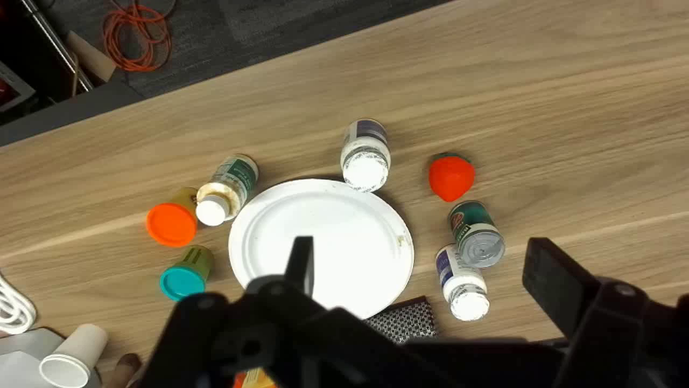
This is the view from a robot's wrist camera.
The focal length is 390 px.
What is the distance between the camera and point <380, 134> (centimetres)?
Roughly 38.3 centimetres
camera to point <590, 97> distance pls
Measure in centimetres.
Roughly 38.6 centimetres
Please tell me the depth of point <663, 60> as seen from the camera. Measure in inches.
Roughly 14.4 inches
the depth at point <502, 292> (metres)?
Roughly 0.510 metres
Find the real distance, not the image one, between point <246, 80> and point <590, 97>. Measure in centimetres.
Roughly 33.8 centimetres
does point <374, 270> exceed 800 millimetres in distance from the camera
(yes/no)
No
